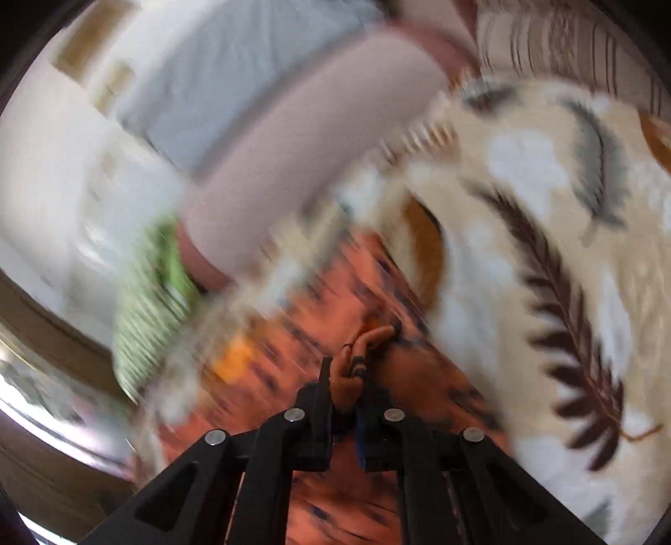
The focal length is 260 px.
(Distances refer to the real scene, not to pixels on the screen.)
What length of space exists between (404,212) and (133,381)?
0.815m

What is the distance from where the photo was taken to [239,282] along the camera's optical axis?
53.4cm

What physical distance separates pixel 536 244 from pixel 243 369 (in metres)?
0.335

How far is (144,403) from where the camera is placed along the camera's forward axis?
20.15 inches

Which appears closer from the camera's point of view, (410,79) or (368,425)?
(368,425)

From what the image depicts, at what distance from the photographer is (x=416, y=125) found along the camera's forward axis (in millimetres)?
367

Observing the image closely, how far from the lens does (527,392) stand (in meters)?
0.107

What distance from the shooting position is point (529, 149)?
174 mm

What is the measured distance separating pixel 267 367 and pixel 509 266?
0.250 meters

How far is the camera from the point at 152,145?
1.506 feet

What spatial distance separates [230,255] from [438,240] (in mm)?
430

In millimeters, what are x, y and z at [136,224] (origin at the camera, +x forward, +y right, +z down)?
(665, -706, -247)

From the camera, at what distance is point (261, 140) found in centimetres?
42.1

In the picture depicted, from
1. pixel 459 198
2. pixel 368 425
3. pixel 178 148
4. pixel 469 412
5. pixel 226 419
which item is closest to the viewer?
pixel 368 425

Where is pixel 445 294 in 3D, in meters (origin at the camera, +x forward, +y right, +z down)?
(0.193, 0.083, -0.001)

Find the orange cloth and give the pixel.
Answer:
(318, 318)

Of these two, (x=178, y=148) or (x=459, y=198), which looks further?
(x=178, y=148)

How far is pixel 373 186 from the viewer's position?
0.324m
